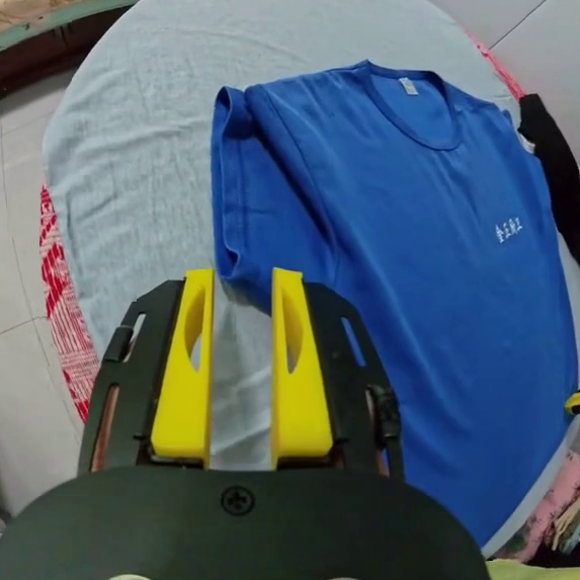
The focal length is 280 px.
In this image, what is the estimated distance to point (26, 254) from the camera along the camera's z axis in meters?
0.77

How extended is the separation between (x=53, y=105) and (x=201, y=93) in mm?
1267

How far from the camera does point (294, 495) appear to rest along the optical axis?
0.160 ft

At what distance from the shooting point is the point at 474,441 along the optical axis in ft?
1.13

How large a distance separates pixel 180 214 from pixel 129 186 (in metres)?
0.06

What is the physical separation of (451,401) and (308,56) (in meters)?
0.49

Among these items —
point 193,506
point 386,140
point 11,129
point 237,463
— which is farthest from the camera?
point 11,129

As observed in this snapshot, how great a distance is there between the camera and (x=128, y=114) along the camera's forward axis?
0.749ft

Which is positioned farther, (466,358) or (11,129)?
(11,129)

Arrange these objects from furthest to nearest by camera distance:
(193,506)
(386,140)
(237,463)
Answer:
(386,140), (237,463), (193,506)

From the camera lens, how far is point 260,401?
24.2 cm

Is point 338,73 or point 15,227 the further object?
point 15,227

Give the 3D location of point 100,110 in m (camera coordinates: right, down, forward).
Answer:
(-0.194, -0.192, 0.219)

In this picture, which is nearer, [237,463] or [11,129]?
[237,463]

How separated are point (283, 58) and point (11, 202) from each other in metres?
1.20

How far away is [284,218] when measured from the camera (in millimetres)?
267

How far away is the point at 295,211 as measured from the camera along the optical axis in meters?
0.27

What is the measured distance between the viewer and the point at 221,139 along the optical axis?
0.24 meters

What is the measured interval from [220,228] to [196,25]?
0.31 metres

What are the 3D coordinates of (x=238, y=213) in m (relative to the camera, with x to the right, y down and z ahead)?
(-0.046, -0.070, 0.248)

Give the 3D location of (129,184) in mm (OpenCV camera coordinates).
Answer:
(-145, -97, 220)

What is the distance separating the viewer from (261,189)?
10.28 inches

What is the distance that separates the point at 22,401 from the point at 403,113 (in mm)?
1404
